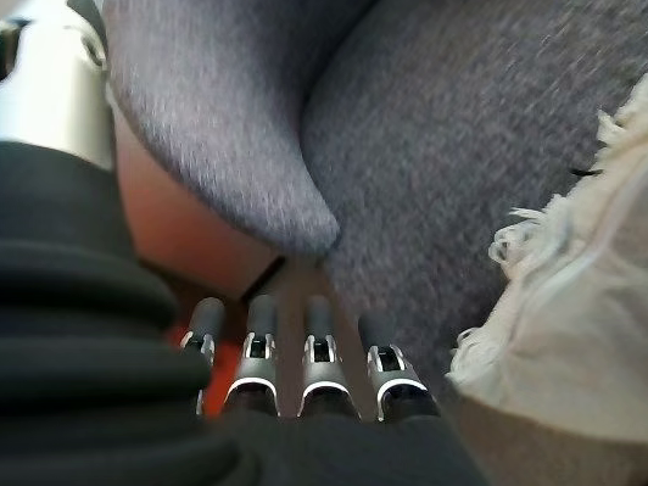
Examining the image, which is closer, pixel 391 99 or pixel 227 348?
pixel 391 99

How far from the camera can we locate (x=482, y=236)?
317mm

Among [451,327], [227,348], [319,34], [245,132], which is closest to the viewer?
[451,327]

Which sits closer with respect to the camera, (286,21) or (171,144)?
(171,144)

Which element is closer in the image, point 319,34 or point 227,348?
point 319,34

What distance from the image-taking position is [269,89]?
0.533 metres

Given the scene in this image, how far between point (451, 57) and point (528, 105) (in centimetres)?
12.3

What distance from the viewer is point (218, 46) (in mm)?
474

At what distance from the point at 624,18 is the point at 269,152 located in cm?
34.0

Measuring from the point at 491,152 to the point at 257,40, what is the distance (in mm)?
382

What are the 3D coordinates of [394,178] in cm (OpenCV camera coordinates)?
(7.3, -6.8, 40.2)

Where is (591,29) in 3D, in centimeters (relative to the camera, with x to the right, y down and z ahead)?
(22.2, -17.9, 33.8)

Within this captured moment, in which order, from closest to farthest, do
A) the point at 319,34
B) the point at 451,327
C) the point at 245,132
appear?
the point at 451,327 → the point at 245,132 → the point at 319,34

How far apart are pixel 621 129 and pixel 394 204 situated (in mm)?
175

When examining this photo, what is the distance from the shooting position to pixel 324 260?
0.428 meters

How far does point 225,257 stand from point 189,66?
725 mm

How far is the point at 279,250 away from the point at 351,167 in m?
0.140

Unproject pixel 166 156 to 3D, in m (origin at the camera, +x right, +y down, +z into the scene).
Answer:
(-0.168, -0.092, 0.370)

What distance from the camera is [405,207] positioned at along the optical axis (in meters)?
0.376

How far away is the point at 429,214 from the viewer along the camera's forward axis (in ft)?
1.161

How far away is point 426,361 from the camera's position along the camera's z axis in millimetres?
312

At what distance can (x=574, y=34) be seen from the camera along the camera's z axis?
345mm

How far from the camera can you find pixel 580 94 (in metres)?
0.320
